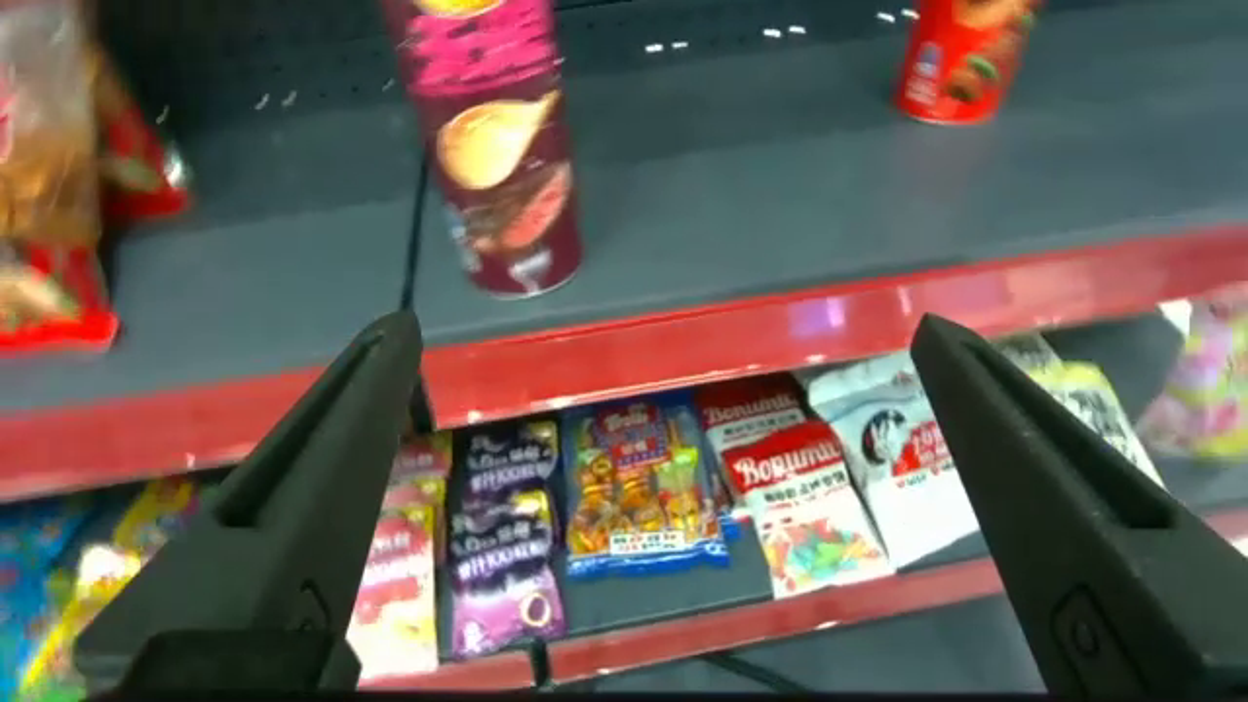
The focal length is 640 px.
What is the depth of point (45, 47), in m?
0.360
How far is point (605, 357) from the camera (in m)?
0.311
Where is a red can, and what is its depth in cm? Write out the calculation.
Location: (968, 38)
Endpoints: (909, 42), (1014, 69)
Apparent size = sqrt((1014 - 909)^2 + (69 - 42)^2) = 108 px
Actual size ≈ 6.7 cm
Depth = focal length * actual size / apparent size = 640 * 6.7 / 108 = 39.7 cm
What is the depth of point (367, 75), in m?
0.503
